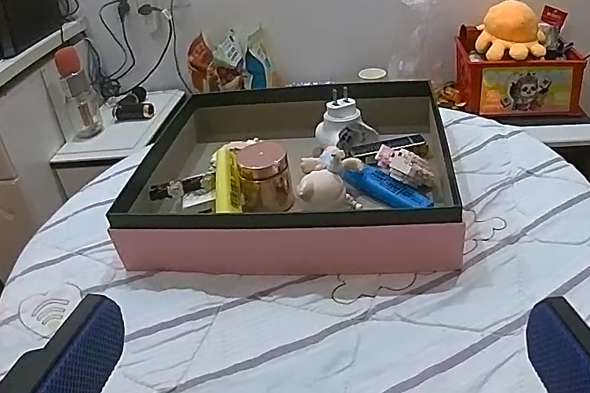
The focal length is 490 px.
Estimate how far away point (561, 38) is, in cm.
129.7
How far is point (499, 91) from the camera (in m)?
1.176
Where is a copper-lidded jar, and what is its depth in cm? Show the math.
Position in the image: (263, 162)
Edges: (241, 180), (290, 174)
Apparent size = √((290 − 241)² + (180 − 174)²) = 49 px
Real size ≈ 4.4 cm
Distance = focal length × real size / apparent size = 490 × 4.4 / 49 = 44.0 cm
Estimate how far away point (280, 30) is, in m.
1.369
